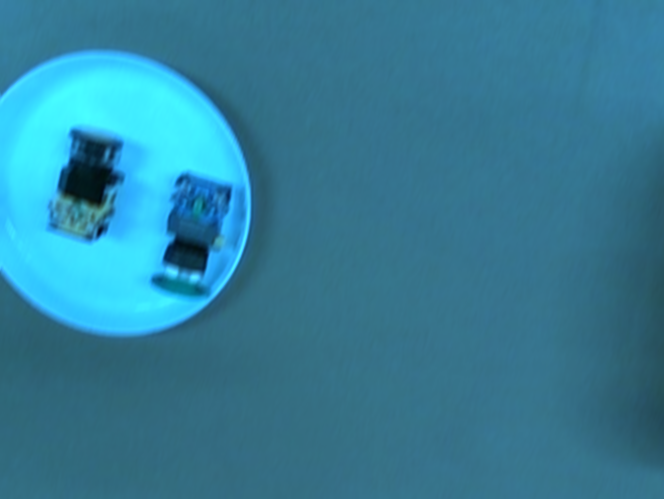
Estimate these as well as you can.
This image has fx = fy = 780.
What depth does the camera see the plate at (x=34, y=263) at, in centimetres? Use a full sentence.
The plate at (x=34, y=263) sits 54.5 cm from the camera.
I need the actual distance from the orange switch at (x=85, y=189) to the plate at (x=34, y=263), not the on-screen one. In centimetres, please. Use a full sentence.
In the real scene, the orange switch at (x=85, y=189) and the plate at (x=34, y=263) are separated by 8.0 cm, point to point.
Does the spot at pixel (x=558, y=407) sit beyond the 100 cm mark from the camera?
no
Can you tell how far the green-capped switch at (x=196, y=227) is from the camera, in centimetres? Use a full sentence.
Along the camera's viewing axis, the green-capped switch at (x=196, y=227) is 50.8 cm out.
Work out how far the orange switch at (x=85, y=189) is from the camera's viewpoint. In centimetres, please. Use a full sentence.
As far as I can tell, the orange switch at (x=85, y=189) is 50.5 cm from the camera.
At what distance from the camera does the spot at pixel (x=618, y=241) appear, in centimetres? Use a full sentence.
The picture puts the spot at pixel (x=618, y=241) at a depth of 53.3 cm.
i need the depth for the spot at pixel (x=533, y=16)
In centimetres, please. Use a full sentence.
The spot at pixel (x=533, y=16) appears at a camera distance of 50.7 cm.
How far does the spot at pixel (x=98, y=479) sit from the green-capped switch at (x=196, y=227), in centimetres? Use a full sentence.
The distance from the green-capped switch at (x=196, y=227) to the spot at pixel (x=98, y=479) is 22.2 cm.
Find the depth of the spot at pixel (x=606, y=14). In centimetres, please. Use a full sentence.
The camera is separated from the spot at pixel (x=606, y=14) by 50.6 cm.
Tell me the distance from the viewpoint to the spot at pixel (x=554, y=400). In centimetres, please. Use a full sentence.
The distance between the lens and the spot at pixel (x=554, y=400) is 55.8 cm.
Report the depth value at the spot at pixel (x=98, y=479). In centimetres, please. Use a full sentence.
The depth of the spot at pixel (x=98, y=479) is 58.0 cm.
